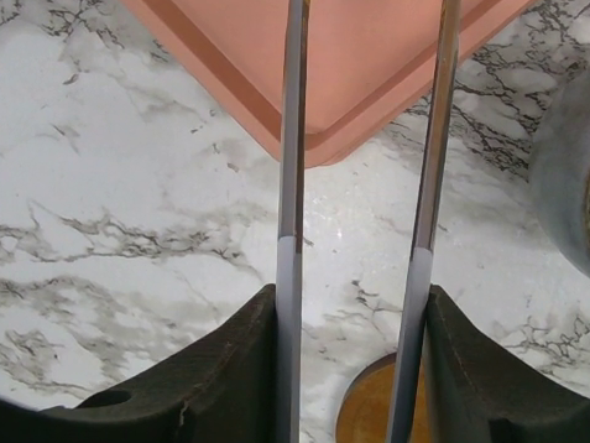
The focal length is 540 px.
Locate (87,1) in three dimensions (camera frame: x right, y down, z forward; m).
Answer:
(-0.097, -0.105, 0.274)

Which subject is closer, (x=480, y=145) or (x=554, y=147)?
(x=554, y=147)

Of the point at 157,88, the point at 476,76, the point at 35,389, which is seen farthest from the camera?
the point at 35,389

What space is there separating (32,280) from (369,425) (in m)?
0.210

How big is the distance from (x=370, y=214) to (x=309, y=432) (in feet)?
0.465

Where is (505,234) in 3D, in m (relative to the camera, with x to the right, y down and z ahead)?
(0.105, 0.006, 0.256)

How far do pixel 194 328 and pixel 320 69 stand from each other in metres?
0.164

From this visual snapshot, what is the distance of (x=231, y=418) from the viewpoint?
0.274 ft

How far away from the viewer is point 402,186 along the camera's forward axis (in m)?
0.262

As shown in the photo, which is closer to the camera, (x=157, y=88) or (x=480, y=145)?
(x=480, y=145)

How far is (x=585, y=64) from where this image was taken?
0.734 feet

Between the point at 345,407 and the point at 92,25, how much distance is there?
23.5 cm

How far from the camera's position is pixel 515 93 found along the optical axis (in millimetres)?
235

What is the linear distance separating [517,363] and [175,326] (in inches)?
10.15

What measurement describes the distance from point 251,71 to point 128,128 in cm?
8.0

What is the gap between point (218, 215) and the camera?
0.956 ft

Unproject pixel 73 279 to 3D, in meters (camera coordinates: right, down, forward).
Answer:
(-0.123, 0.033, 0.326)

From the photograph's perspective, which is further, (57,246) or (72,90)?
(57,246)

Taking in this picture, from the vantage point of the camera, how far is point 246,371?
0.093m

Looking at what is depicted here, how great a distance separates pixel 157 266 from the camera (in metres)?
0.310

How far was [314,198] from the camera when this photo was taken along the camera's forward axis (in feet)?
0.902

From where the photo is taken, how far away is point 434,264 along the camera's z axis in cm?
26.9

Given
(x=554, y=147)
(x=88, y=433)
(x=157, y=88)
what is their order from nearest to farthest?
(x=88, y=433)
(x=554, y=147)
(x=157, y=88)
